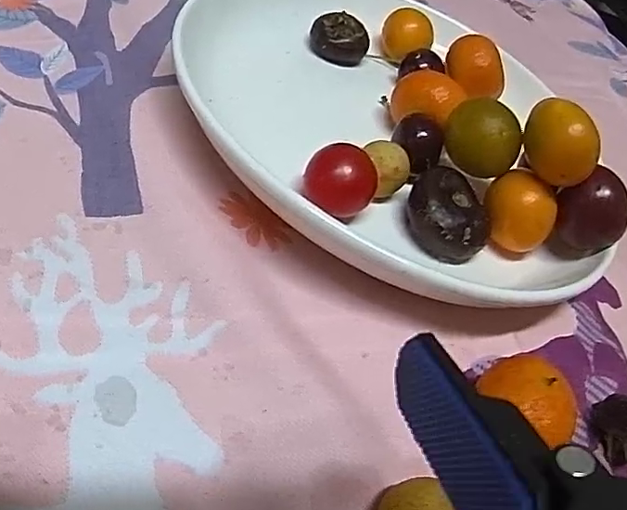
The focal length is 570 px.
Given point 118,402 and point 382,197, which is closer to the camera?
point 118,402

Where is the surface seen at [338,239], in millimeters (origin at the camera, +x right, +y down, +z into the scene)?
(8, -5, 196)

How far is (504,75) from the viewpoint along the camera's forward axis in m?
0.335

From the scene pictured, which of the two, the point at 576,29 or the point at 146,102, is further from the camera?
the point at 576,29

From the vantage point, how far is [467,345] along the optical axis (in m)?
0.232

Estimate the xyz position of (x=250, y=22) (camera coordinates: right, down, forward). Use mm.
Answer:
(-32, -133, 310)

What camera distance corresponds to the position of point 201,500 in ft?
0.526

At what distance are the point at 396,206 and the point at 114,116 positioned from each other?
13.6 cm

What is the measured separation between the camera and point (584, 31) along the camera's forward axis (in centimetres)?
54.1

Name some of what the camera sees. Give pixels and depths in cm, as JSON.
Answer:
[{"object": "plate", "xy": [247, 90], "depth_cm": 28.1}]

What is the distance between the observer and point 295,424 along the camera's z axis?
18.6 cm

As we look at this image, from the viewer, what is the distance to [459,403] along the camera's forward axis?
0.320 feet

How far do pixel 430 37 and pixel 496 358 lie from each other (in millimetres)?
211

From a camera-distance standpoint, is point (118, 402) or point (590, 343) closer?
point (118, 402)

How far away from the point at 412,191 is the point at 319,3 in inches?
6.78

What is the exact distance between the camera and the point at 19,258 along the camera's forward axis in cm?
18.5

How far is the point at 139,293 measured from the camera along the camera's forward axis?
195mm

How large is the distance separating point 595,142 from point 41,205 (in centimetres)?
23.9
